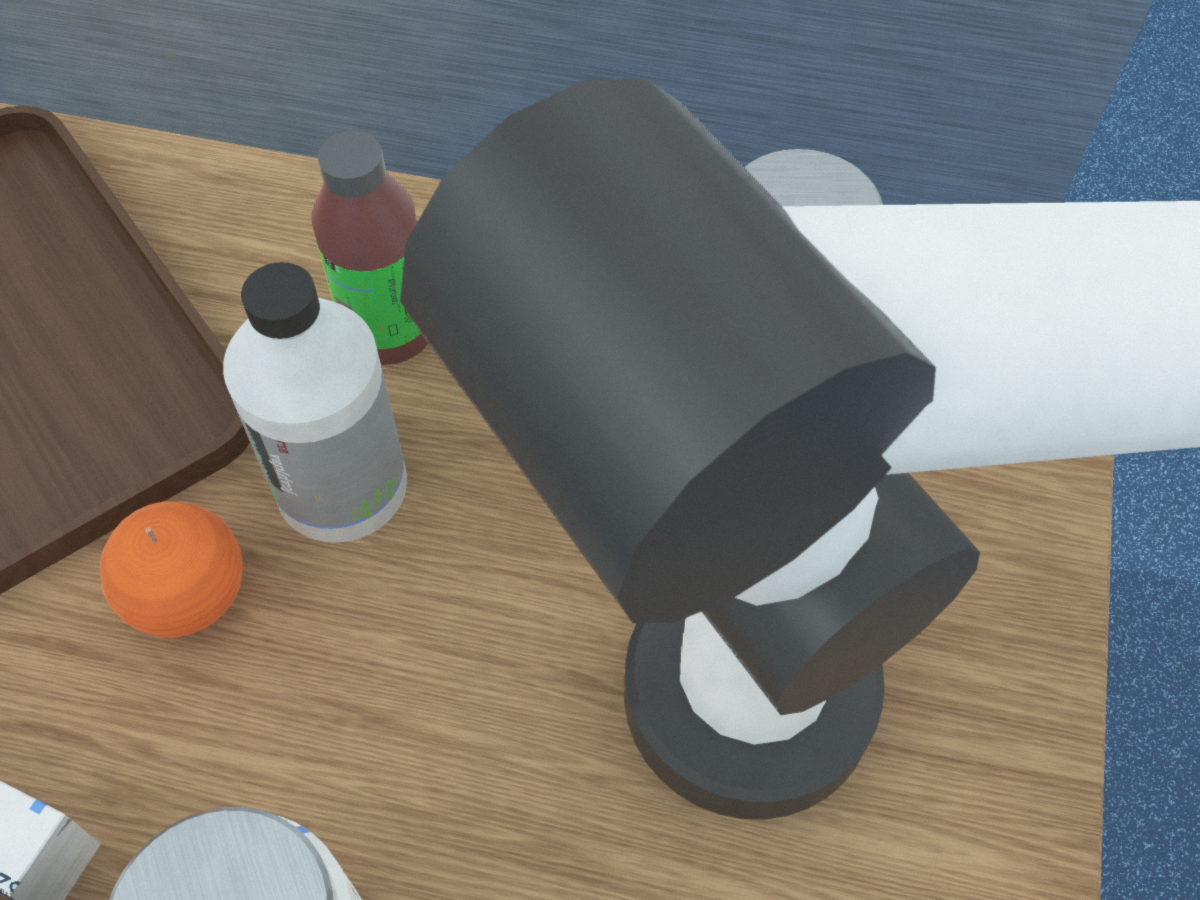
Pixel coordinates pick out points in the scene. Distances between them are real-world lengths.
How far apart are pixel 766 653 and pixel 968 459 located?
0.428ft

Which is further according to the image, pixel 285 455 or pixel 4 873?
pixel 285 455

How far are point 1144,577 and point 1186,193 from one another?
58.9 centimetres

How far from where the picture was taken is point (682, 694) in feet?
1.935

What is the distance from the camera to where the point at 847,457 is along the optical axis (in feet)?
1.001

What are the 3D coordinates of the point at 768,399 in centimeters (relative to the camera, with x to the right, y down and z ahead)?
(3.3, -1.0, 26.1)

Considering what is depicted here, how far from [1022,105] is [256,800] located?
27.57 inches

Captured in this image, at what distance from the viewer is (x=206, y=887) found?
1.512ft

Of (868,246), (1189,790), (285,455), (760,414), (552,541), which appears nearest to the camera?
(760,414)

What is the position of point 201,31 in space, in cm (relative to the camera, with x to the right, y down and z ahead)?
(-32.0, -33.6, 106.7)

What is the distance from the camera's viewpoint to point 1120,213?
13.50 inches

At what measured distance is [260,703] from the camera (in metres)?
0.623

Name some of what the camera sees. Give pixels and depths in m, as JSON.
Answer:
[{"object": "bottle", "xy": [315, 407], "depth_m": 0.570}]

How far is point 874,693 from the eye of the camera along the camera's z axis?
1.937 feet

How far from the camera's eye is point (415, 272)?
0.314 metres

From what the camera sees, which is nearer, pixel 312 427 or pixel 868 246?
pixel 868 246

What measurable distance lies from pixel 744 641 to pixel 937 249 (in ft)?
0.591

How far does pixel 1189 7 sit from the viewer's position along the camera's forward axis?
1.950m
